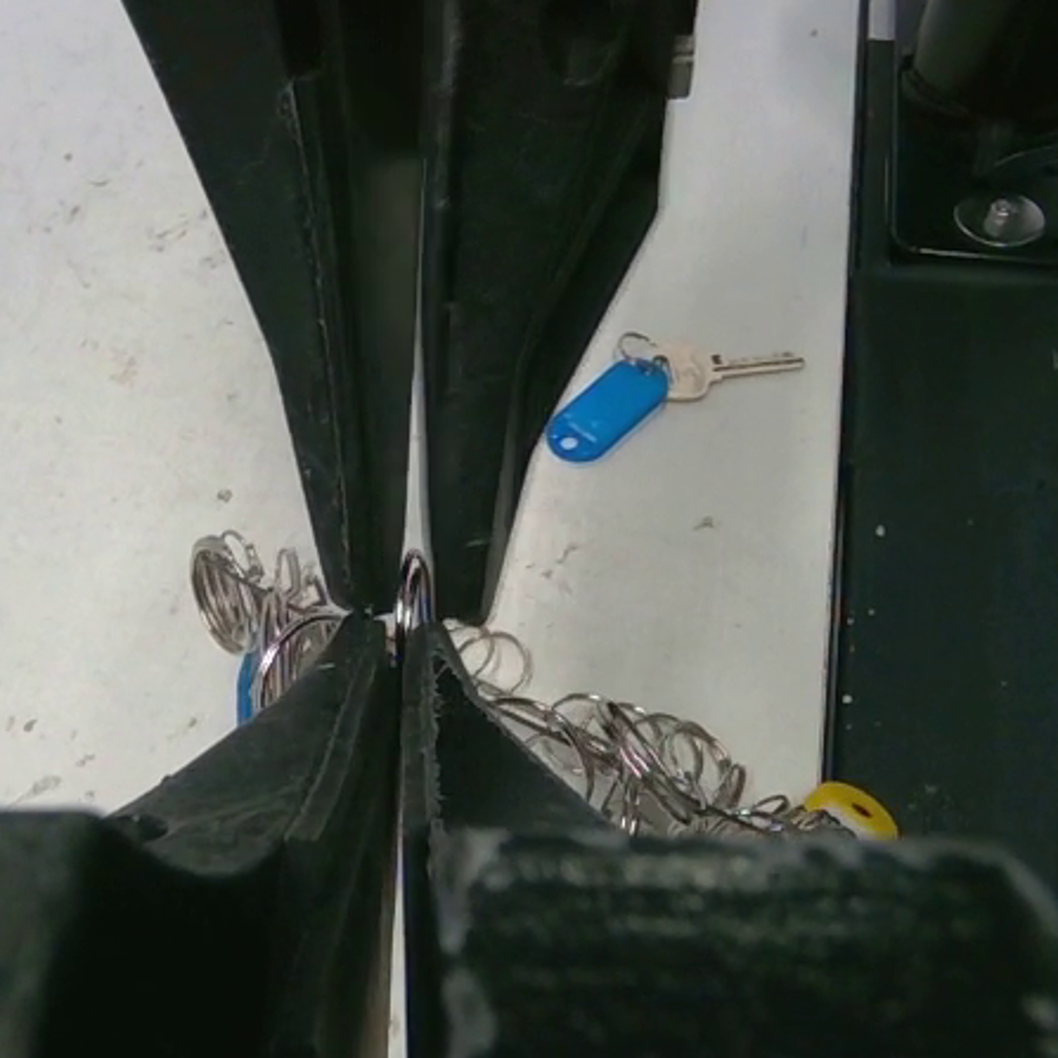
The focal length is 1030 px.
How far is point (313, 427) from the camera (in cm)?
13.5
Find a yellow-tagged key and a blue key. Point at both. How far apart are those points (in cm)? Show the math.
Yellow-tagged key: pixel (834, 798), depth ≈ 26.4 cm
Blue key: pixel (626, 396), depth ≈ 34.3 cm
Gap across the image ≈ 12.0 cm
Depth gap = 34.3 − 26.4 = 7.9 cm
Distance = √(gap across the image² + depth gap²) = √(12.0² + 7.9²) = 14.4 cm
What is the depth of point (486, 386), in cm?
12.8
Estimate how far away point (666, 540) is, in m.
0.32
